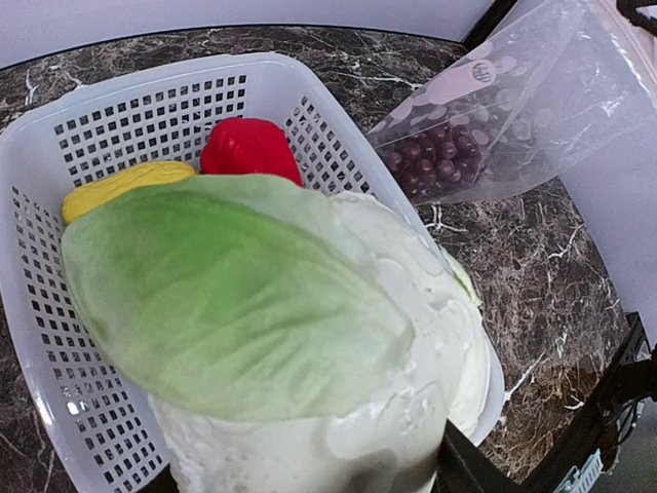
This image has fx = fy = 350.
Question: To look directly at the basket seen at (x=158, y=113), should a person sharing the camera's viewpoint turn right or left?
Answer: Left

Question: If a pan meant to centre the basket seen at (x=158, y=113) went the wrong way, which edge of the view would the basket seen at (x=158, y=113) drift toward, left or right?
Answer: Left

